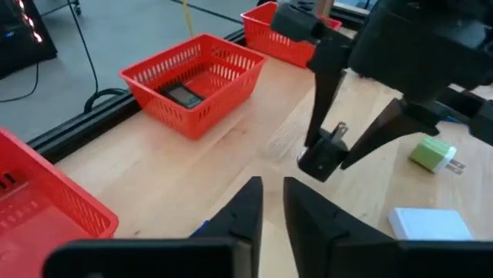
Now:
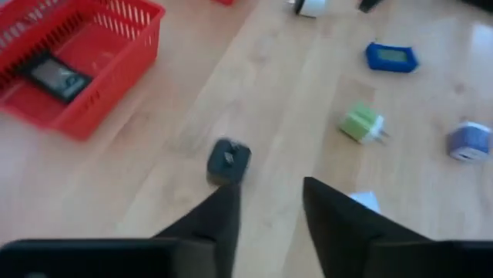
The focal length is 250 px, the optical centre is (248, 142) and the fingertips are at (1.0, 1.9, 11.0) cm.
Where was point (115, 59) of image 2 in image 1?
[225, 86]
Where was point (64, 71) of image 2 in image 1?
[189, 94]
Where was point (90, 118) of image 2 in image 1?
[202, 125]
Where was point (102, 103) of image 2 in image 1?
[211, 117]
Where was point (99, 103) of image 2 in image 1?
[209, 116]
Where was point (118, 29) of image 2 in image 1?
[226, 74]
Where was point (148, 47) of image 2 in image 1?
[249, 82]
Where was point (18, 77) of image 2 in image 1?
[160, 95]
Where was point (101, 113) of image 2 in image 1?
[209, 124]
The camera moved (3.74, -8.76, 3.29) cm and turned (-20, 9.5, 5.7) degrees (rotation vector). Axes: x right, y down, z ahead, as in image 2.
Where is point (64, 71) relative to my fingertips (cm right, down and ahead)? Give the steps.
In image 1: (189, 94)
Lens distortion: small
Without the rotation = (189, 94) rotated by (20, -9.5, -5.7) degrees = (120, -4)
Shift in y = -4 − 71 = -75 px
Pixels from centre = -4 − 142 = -146 px
Depth = (focal length × move down − pixels from centre × move ahead) / shift = (250 × (-8.76) − (-146) × 3.29) / (-75) = (-2190 − (-480.34)) / (-75) = -1709.66 / (-75) = 22.8 cm
Right of the camera ≈ -17.0 cm
Down from the camera ≈ -6.5 cm
Offset = (right, down, depth) − fingertips = (-17.0, -6.5, 22.8) − (1.0, 1.9, 11.0) = (-18.0, -8.4, 11.8) cm
Between the fingers? no
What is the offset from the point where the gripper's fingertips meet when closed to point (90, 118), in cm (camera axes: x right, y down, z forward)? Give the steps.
In image 1: (202, 125)
Lens distortion: small
Without the rotation = (202, 125) rotated by (20, -9.5, -5.7) degrees = (144, 36)
Shift in y = 36 − 118 = -82 px
Pixels from centre = 36 − 142 = -106 px
Depth = (focal length × move down − pixels from centre × move ahead) / shift = (250 × (-8.76) − (-106) × 3.29) / (-82) = (-2190 − (-348.74)) / (-82) = -1841.26 / (-82) = 22.5 cm
Right of the camera ≈ -14.4 cm
Down from the camera ≈ -2.1 cm
Offset = (right, down, depth) − fingertips = (-14.4, -2.1, 22.5) − (1.0, 1.9, 11.0) = (-15.4, -4.0, 11.5) cm
Between the fingers? no
